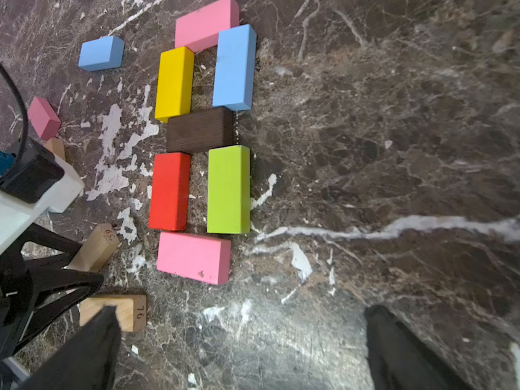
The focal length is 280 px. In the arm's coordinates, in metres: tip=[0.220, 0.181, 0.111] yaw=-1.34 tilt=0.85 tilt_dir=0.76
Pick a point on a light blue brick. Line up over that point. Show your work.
Light blue brick: pixel (236, 40)
Going straight down, the gripper lands at: (322, 282)
Error right in the image ≈ -0.051 m
Error up in the image ≈ 0.168 m
Image right, in the arm's axes = (cos(yaw), sin(yaw)) = (cos(-1.34), sin(-1.34)) = (0.229, -0.973)
Image up, in the arm's axes = (-sin(yaw), cos(yaw)) = (0.973, 0.229)
Move = error right × image right + error up × image up = -0.051 × (0.229, -0.973) + 0.168 × (0.973, 0.229) = (0.152, 0.088) m
Goal = tip + move = (0.220, 0.181) + (0.152, 0.088) = (0.372, 0.269) m
Distance to move = √(0.152² + 0.088²) = 0.176 m
Lined up before the move (within 0.02 m)? 0.176 ≥ 0.02, so no
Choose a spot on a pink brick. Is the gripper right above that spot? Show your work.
Pink brick: pixel (192, 256)
Going straight down, the gripper lands at: (322, 282)
Error right in the image ≈ -0.094 m
Error up in the image ≈ 0.013 m
Image right, in the arm's axes = (cos(yaw), sin(yaw)) = (cos(-1.34), sin(-1.34)) = (0.229, -0.973)
Image up, in the arm's axes = (-sin(yaw), cos(yaw)) = (0.973, 0.229)
Move = error right × image right + error up × image up = -0.094 × (0.229, -0.973) + 0.013 × (0.973, 0.229) = (-0.009, 0.094) m
Goal = tip + move = (0.220, 0.181) + (-0.009, 0.094) = (0.211, 0.275) m
Distance to move = √((-0.009)² + 0.094²) = 0.094 m
Lined up (within 0.02 m)? 0.094 ≥ 0.02, so no
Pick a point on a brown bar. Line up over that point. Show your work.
Brown bar: pixel (200, 132)
Going straight down, the gripper lands at: (322, 282)
Error right in the image ≈ -0.087 m
Error up in the image ≈ 0.104 m
Image right, in the arm's axes = (cos(yaw), sin(yaw)) = (cos(-1.34), sin(-1.34)) = (0.229, -0.973)
Image up, in the arm's axes = (-sin(yaw), cos(yaw)) = (0.973, 0.229)
Move = error right × image right + error up × image up = -0.087 × (0.229, -0.973) + 0.104 × (0.973, 0.229) = (0.081, 0.108) m
Goal = tip + move = (0.220, 0.181) + (0.081, 0.108) = (0.301, 0.289) m
Distance to move = √(0.081² + 0.108²) = 0.135 m
Lined up before the move (within 0.02 m)? 0.135 ≥ 0.02, so no
